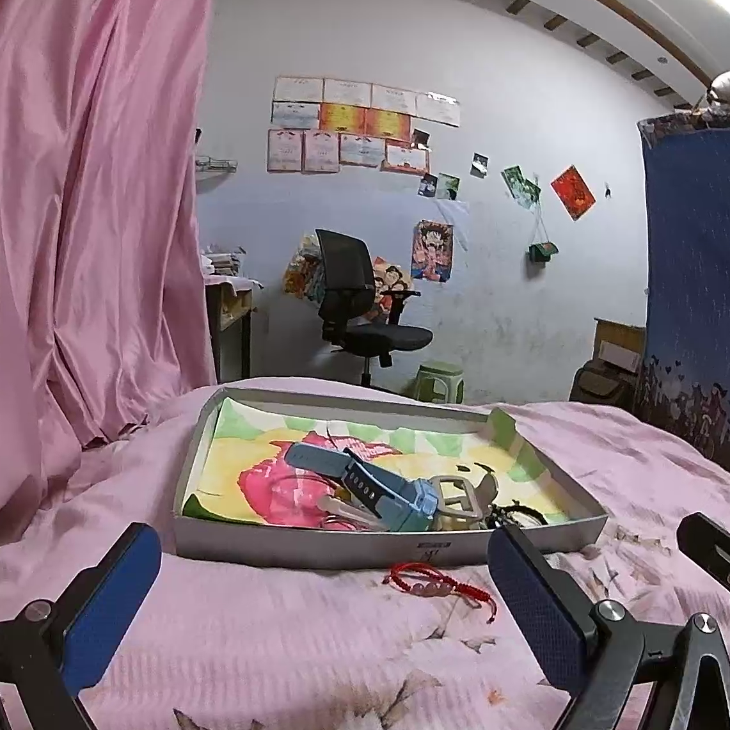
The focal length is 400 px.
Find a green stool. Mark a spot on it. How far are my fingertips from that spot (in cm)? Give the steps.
Where the fingertips would meet: at (323, 518), depth ≈ 13.1 cm
Green stool: at (439, 382), depth ≈ 217.1 cm
Forward = object depth - fingertip depth = 217.1 - 13.1 = 204.0 cm
Right of the fingertips ≈ 65.6 cm
Down from the fingertips ≈ -22.4 cm
Distance = sqrt(forward^2 + right^2 + down^2) = sqrt(204.0^2 + 65.6^2 + (-22.4)^2) = 215.5 cm
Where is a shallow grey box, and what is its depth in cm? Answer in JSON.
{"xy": [304, 548], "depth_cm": 22.6}
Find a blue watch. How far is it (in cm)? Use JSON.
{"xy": [368, 484], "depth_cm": 26.4}
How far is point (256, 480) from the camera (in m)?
0.326
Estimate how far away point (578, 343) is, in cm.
237.8
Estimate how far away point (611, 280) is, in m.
2.248
